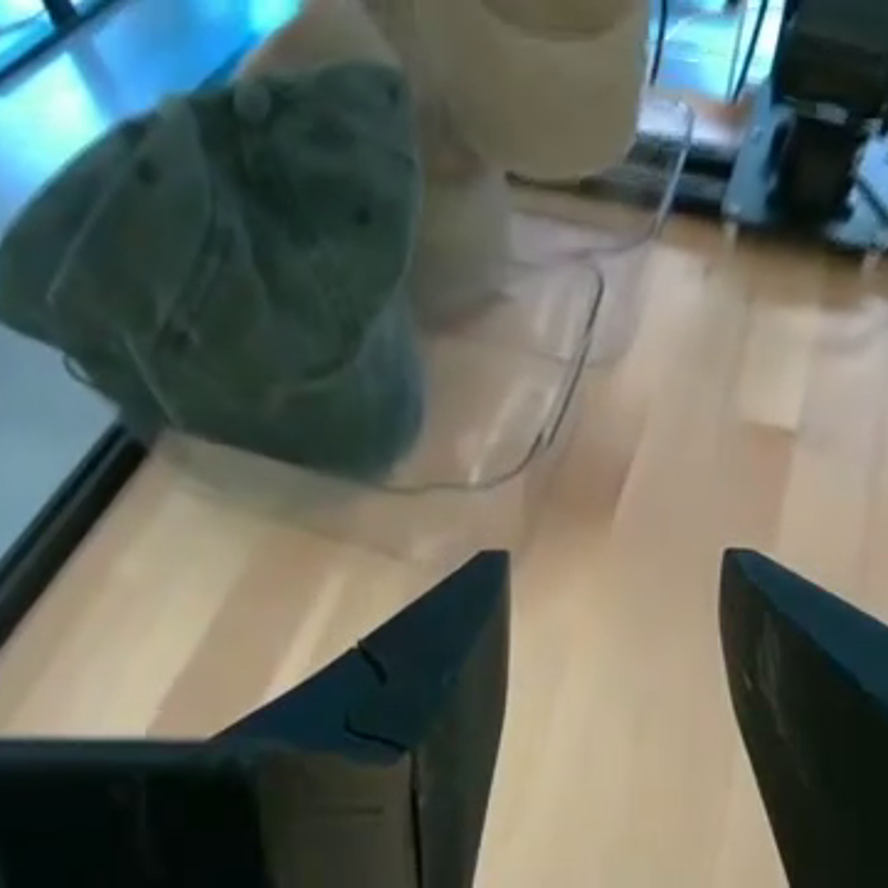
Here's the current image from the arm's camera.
**Is the top button near (x=252, y=97) less or more of a hazard to an arm working on the left side of the view than to one on the right?**
More.

**If I poke the top button near (x=252, y=97) on its left side, will it slide toward the centre of the photo?**
Yes.

**Is the grey hat closer to the image's left edge than to its right edge?**
Yes.

**Measured horizontally, which side edge of the photo is a longer distance from the grey hat: left or right?**
Right.

